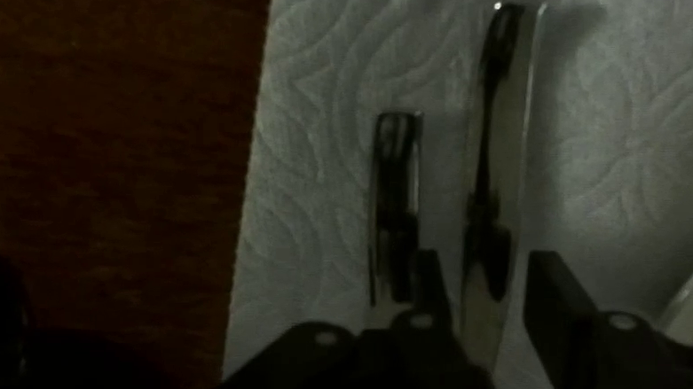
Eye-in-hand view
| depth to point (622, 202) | 17.2 centimetres |
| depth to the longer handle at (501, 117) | 15.6 centimetres |
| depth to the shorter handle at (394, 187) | 15.8 centimetres |
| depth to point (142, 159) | 15.4 centimetres |
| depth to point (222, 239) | 16.4 centimetres |
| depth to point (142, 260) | 16.3 centimetres |
